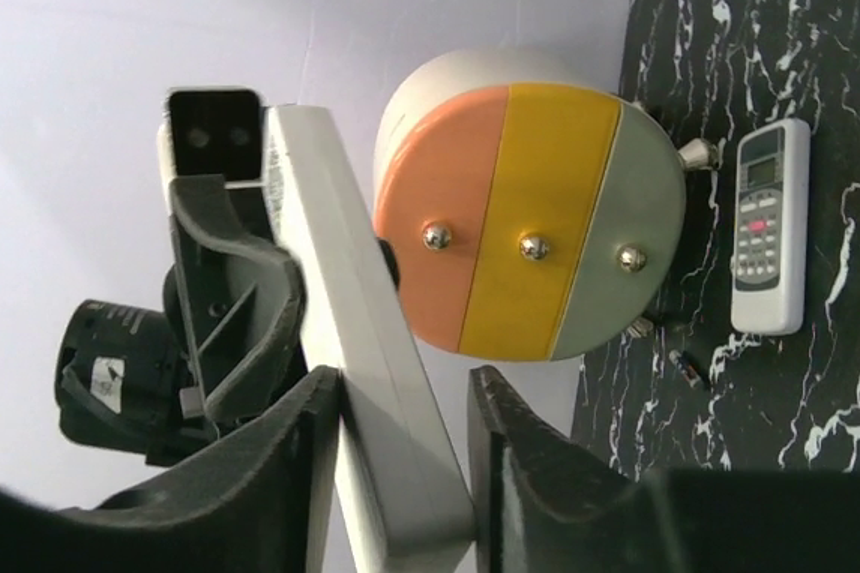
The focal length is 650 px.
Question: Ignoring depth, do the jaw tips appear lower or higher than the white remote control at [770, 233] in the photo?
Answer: lower

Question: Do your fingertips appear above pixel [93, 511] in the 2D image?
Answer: yes

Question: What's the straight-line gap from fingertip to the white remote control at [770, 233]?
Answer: 337 mm

